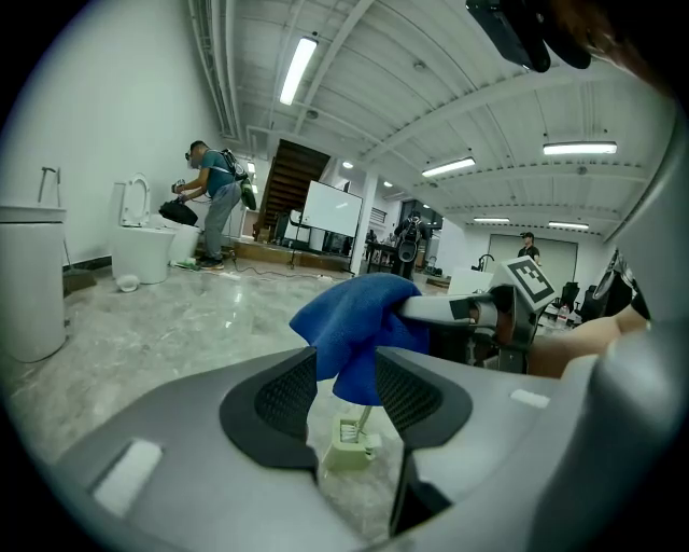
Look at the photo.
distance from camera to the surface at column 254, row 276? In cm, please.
167.2 cm
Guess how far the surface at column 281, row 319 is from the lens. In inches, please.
35.6 in
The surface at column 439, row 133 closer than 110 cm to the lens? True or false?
false
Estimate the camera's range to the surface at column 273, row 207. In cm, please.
449.6 cm
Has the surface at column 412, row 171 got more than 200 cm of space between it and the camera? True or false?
true
